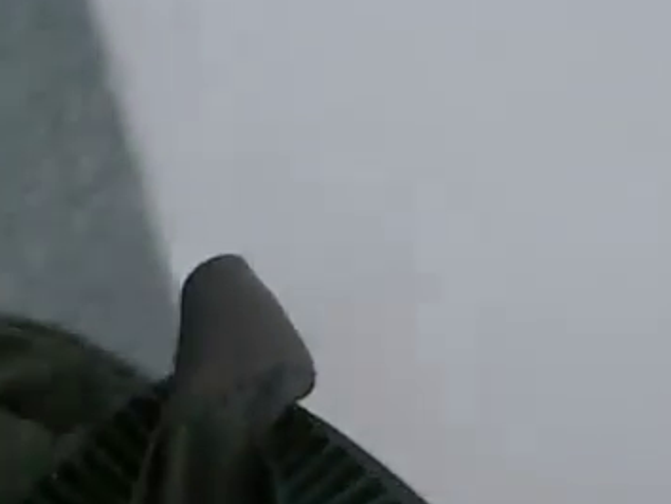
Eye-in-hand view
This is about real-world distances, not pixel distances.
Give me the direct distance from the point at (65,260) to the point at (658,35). The distance is about 26.1 cm.
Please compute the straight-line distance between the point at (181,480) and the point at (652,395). About 28.9 cm apart.
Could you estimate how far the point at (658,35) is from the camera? Approximately 31.2 cm.
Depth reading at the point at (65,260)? It's about 38.3 cm away.
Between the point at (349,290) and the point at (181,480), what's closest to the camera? That's the point at (181,480).
